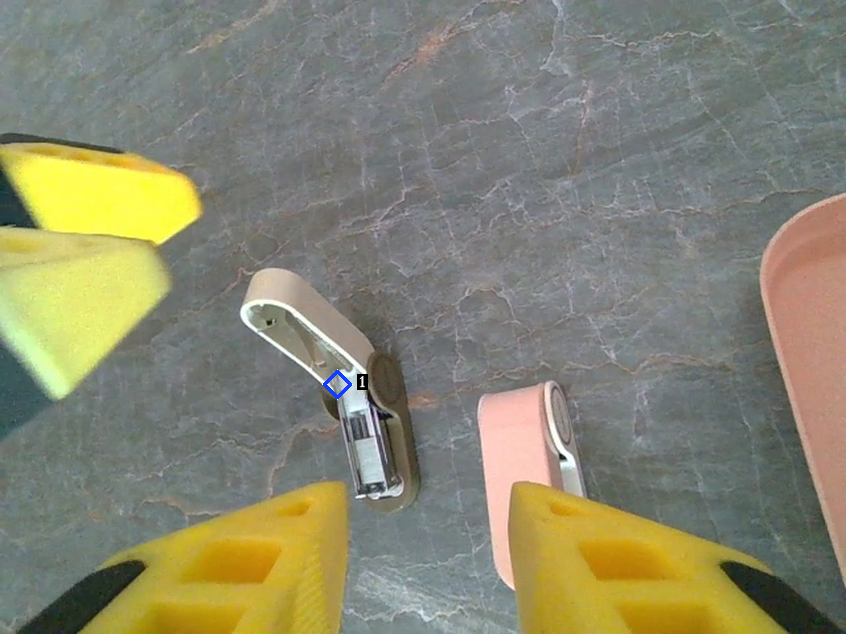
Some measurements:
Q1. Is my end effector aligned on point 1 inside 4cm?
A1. nope

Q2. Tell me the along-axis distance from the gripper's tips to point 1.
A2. 11.4cm

